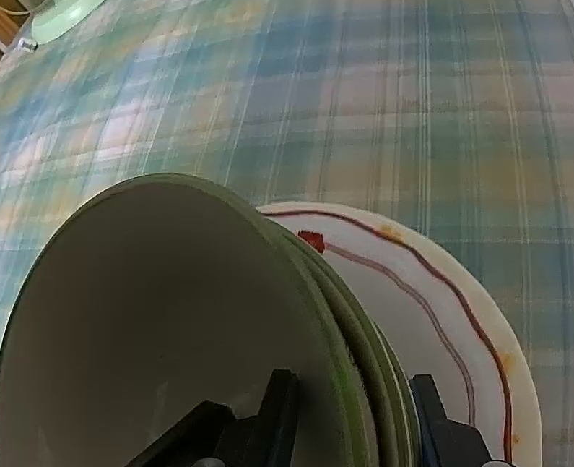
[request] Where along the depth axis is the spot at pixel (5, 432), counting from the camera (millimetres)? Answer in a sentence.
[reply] The depth of the spot at pixel (5, 432) is 111 millimetres.
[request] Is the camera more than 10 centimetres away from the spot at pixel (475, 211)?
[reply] Yes.
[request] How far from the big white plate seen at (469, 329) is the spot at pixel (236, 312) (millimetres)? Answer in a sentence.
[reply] The direct distance between the spot at pixel (236, 312) and the big white plate seen at (469, 329) works out to 77 millimetres.
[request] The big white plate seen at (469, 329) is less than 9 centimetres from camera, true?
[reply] No.
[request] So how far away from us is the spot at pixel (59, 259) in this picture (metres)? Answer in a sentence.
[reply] Seen from the camera, the spot at pixel (59, 259) lies at a depth of 0.116 metres.
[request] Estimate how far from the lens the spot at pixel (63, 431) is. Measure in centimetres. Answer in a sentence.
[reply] The depth of the spot at pixel (63, 431) is 12.5 centimetres.
